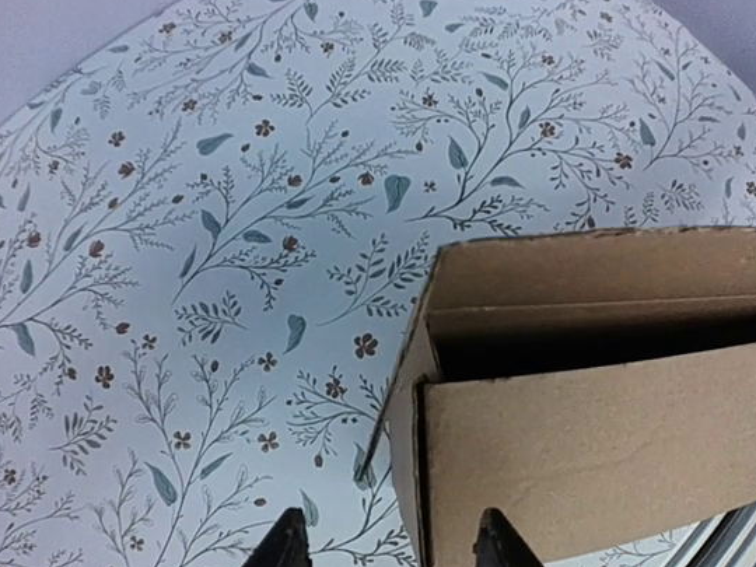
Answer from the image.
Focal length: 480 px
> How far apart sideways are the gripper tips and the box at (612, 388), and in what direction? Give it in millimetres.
Right 69 mm.
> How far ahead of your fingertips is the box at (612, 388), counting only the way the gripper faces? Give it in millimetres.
50 mm.
